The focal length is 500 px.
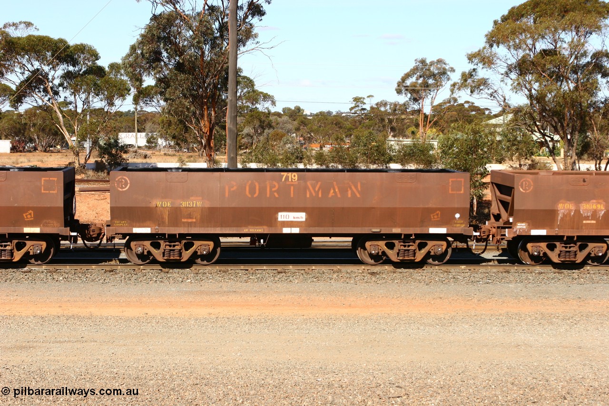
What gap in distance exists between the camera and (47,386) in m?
8.03

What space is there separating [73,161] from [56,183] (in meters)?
46.0

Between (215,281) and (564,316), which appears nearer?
(564,316)

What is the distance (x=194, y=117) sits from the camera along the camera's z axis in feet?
129

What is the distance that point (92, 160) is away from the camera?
62.4m

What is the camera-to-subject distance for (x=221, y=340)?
990 cm

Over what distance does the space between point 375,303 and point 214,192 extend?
581 cm

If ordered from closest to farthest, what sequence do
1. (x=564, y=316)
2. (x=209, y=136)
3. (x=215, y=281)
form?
(x=564, y=316), (x=215, y=281), (x=209, y=136)

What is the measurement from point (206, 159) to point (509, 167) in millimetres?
24334

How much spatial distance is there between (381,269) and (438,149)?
17.4m

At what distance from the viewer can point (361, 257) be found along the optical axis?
51.4 ft

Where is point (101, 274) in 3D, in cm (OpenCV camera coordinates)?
(-582, 204, 1445)

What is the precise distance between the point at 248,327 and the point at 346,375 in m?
2.85

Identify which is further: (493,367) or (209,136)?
(209,136)

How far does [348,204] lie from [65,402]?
9.37m

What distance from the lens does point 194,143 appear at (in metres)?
50.0

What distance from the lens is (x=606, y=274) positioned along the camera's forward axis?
48.9ft

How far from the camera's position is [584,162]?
69500 millimetres

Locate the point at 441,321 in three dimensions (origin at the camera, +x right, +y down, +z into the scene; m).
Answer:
(2.97, 2.58, 10.96)

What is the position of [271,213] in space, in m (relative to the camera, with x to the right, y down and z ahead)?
(-0.97, 0.31, 14.97)

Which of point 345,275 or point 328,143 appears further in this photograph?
point 328,143

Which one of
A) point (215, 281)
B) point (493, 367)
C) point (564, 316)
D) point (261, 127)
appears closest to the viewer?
point (493, 367)

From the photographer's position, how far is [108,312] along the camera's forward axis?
37.6ft
